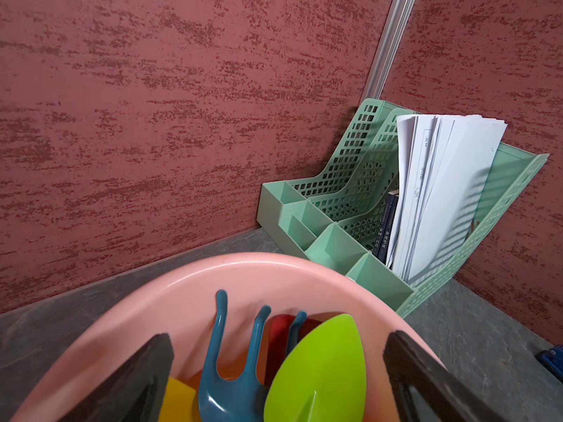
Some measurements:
### I'm wondering how far point 415,334 is from point 446,139.
[A] 5.3 inches
[B] 11.2 inches
[C] 23.7 inches
[D] 2.5 inches
B

### I'm trying to figure out if point 136,87 or point 242,64 is closer to the camera. Which?
[A] point 136,87
[B] point 242,64
A

### depth from camera for point 334,15
[A] 8.6 inches
[B] 16.5 inches
B

### Who's farther from the camera here, point 415,334 or point 446,139?
[A] point 446,139
[B] point 415,334
A

### Work out how far point 435,328 is from the camera's viewpoint.
[A] 16.1 inches
[B] 7.8 inches
[C] 33.2 inches
A

